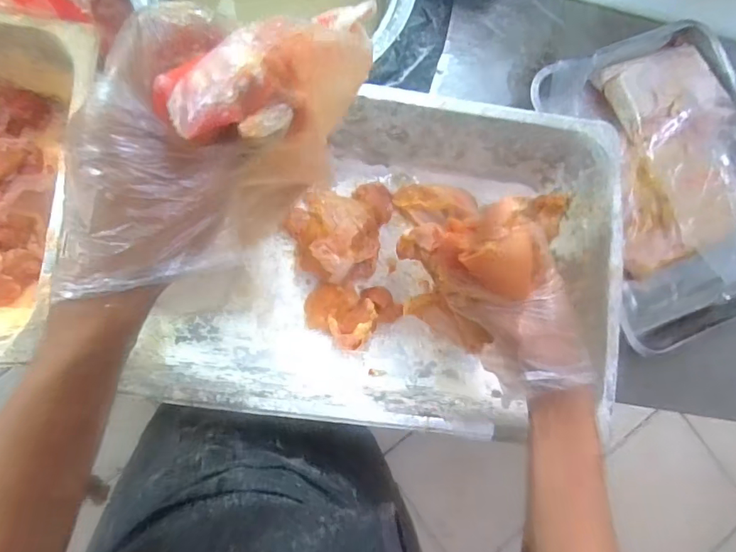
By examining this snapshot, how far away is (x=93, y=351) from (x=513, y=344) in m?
0.30

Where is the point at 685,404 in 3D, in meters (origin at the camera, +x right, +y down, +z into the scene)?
(0.403, 0.164, 0.658)

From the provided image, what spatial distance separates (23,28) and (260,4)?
0.913ft

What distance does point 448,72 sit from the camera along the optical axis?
0.67 metres

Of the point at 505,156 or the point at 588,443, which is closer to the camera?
the point at 588,443

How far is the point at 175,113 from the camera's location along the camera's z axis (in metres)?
0.20

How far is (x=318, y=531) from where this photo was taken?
0.967ft

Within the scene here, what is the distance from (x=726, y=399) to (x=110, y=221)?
77.5 cm

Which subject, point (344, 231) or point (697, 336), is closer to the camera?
point (344, 231)

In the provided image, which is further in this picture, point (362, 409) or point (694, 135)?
point (694, 135)

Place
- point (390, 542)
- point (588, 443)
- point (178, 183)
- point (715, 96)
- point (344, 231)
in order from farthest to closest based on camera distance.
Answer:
point (715, 96) > point (344, 231) > point (588, 443) > point (390, 542) > point (178, 183)

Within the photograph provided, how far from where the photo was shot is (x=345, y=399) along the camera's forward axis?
1.610 ft

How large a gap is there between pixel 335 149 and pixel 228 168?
0.39 metres

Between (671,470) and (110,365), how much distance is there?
1.81m

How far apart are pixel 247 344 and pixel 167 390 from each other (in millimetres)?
162

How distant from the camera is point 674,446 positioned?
5.293 feet

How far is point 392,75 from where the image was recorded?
25.76 inches

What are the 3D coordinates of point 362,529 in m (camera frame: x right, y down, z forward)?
(-0.004, 0.146, 0.290)

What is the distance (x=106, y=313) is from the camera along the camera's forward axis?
0.23 m

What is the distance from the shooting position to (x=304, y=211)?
2.003 feet

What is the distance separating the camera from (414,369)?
623 millimetres

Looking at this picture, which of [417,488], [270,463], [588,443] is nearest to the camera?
[588,443]

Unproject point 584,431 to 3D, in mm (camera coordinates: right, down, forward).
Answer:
(169, 122, 403)
